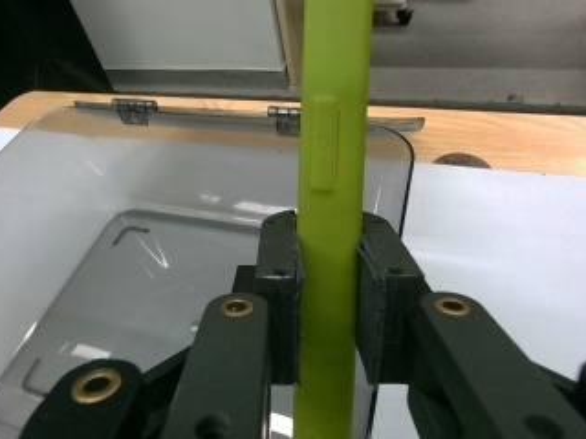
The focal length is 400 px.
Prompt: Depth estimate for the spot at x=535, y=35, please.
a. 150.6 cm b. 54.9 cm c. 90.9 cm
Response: a. 150.6 cm

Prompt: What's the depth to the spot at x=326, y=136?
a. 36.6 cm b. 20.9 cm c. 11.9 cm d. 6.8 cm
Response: d. 6.8 cm

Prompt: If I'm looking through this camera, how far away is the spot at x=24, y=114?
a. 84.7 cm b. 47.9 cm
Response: b. 47.9 cm

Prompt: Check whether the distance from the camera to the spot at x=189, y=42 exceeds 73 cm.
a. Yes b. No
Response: a. Yes

